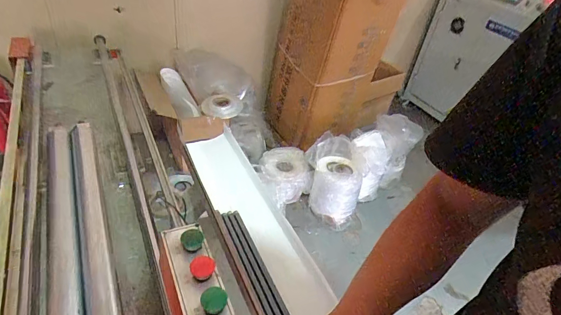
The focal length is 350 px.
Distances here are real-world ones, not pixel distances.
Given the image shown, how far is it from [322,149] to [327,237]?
440 millimetres

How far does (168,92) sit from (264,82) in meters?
0.543

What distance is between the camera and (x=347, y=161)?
1.779m

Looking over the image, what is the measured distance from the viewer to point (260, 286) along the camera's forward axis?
67.0 cm

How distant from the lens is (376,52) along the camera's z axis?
6.314 feet

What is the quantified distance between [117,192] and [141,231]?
0.140m

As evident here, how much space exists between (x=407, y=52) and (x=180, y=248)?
8.263ft

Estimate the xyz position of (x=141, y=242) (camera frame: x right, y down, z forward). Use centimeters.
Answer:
(-32.9, 20.1, 83.7)

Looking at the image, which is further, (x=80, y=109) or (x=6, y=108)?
(x=6, y=108)

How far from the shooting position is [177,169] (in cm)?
198.7

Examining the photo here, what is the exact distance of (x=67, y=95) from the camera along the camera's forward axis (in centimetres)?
124.4

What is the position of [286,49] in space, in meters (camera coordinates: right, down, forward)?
(0.030, -0.545, 1.787)

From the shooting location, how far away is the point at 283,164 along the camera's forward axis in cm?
190.1

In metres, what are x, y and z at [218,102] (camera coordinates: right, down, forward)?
(-0.332, -0.294, 1.907)

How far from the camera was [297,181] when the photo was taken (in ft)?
5.730

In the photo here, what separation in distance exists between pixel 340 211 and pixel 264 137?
71.8cm

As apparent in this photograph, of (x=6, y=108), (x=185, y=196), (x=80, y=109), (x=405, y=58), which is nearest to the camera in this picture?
(x=185, y=196)

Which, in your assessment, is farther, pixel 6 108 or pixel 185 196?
pixel 6 108

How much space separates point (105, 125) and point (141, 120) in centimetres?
11.7

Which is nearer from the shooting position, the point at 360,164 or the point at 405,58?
the point at 360,164

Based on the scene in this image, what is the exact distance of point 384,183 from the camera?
6.661 ft

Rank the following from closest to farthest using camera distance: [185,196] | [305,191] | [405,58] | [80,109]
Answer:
1. [185,196]
2. [80,109]
3. [305,191]
4. [405,58]

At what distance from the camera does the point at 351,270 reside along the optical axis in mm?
1708
